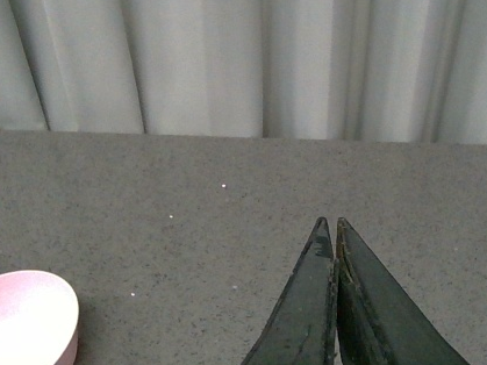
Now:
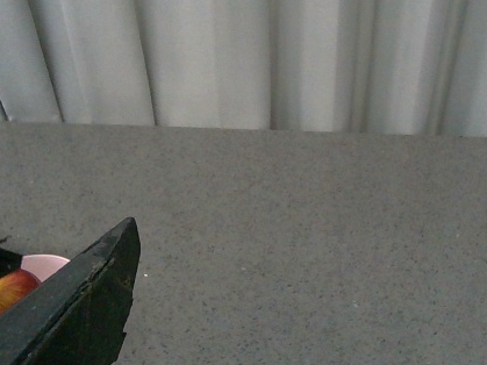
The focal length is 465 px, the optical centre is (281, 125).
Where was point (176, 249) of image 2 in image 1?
[164, 266]
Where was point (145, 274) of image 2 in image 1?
[132, 294]
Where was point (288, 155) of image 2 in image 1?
[281, 164]
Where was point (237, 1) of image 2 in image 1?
[228, 6]
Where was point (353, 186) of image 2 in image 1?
[348, 197]
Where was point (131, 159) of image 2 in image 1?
[119, 169]
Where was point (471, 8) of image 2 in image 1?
[468, 13]
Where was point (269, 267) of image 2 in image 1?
[261, 285]
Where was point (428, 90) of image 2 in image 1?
[424, 96]
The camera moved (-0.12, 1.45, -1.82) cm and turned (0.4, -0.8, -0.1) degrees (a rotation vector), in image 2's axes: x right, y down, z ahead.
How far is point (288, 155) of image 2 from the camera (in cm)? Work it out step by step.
In image 1: (281, 164)
Lens distortion: small
With the camera's turn undone = (281, 164) rotated by (-0.4, 0.8, 0.1) degrees = (287, 167)
Disparity in y = 167 - 155 = 12 px
Pixels from centre = 167 - 125 = 42 px
Depth = (focal length · move down - pixels from centre · move ahead) / disparity = (465 · 1.45 - 42 · (-1.82)) / 12 = (674.25 - (-76.44)) / 12 = 750.69 / 12 = 62.6 cm
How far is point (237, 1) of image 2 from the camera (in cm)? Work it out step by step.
In image 1: (228, 6)
Lens distortion: small
With the camera's turn undone = (228, 6) rotated by (-0.4, 0.8, 0.1) degrees = (235, 10)
Disparity in y = 10 - 1 = 9 px, too small to triangulate
Depth by eye ≈ 58.5 cm
